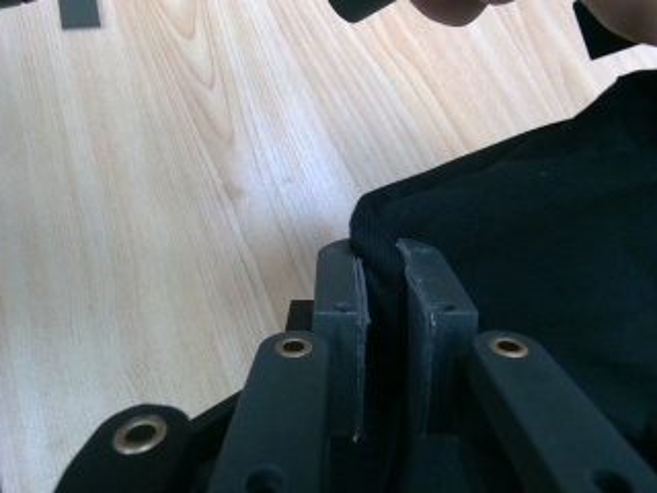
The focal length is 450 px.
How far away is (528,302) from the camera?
0.435 feet

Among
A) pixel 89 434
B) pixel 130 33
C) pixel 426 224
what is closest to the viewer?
pixel 426 224

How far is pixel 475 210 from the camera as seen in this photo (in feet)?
0.43

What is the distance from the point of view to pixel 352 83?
0.890 ft

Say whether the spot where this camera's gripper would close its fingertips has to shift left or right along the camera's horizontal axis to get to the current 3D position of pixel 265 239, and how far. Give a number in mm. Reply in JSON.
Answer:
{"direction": "left", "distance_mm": 42}

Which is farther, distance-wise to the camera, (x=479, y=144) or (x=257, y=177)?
(x=479, y=144)

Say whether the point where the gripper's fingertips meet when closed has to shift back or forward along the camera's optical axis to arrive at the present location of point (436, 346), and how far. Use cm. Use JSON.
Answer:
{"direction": "back", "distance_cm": 3.6}

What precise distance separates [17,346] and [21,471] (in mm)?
49

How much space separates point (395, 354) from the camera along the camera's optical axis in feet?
0.31

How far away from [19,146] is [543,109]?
302 millimetres

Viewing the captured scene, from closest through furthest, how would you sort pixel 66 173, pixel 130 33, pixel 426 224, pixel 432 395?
pixel 432 395 → pixel 426 224 → pixel 66 173 → pixel 130 33

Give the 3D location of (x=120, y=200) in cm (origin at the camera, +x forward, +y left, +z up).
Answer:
(22.0, 10.2, 2.3)

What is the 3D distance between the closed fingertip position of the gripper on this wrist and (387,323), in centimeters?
2.0

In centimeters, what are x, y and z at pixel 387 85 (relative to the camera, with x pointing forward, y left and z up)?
(27.5, -3.6, 10.0)

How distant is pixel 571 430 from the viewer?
53 millimetres

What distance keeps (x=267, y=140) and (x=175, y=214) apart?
65 mm

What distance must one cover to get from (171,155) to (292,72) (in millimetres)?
89

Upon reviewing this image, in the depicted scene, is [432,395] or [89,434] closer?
[432,395]

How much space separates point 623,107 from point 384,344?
0.11m

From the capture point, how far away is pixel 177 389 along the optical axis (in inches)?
7.48

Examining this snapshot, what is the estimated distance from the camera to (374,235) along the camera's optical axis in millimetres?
112

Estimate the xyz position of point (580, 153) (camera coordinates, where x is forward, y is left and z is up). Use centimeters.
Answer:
(13.6, -7.8, 2.9)

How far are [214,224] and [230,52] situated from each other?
0.377ft

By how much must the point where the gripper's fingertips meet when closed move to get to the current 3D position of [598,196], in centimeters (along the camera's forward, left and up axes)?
(2.3, -7.2, 2.2)

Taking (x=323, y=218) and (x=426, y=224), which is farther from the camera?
(x=323, y=218)

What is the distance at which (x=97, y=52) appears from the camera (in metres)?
0.25

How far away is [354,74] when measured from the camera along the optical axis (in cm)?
27.4
